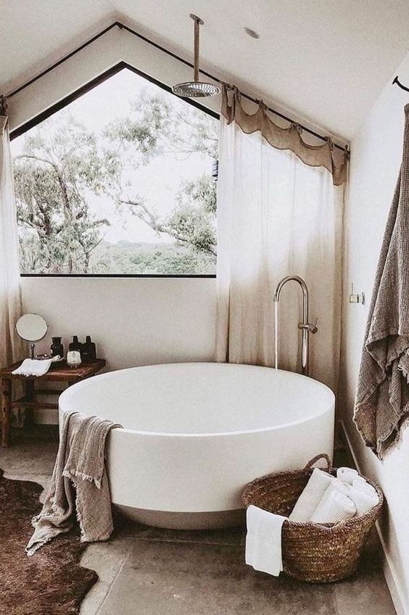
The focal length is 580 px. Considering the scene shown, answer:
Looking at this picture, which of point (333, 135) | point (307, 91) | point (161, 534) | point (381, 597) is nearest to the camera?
point (381, 597)

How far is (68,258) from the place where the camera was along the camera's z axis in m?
3.95

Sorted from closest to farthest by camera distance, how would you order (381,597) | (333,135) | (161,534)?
(381,597) → (161,534) → (333,135)

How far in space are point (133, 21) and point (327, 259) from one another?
1.91m

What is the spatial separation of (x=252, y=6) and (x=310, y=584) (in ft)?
7.41

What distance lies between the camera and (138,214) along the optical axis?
390cm

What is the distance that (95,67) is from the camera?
379 cm

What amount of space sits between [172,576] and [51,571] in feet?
1.55

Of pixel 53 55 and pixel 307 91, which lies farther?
pixel 53 55

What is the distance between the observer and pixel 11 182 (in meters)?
3.79

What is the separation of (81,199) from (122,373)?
50.4 inches

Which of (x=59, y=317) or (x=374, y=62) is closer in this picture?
(x=374, y=62)

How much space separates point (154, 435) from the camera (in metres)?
2.38

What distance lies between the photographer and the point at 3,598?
2107 millimetres

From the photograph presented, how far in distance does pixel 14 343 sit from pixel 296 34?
263cm

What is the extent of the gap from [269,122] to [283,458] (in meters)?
2.05

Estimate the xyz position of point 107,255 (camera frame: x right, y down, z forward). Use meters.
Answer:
(-0.66, -0.35, 3.93)

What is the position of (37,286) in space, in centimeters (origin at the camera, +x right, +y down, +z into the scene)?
(-113, -14, 391)

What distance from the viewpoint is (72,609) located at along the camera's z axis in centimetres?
203

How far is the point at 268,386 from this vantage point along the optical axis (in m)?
3.45

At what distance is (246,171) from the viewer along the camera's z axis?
11.8ft

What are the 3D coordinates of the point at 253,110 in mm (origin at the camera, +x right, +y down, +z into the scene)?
(304, -1222, 3600)

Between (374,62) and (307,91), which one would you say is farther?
(307,91)
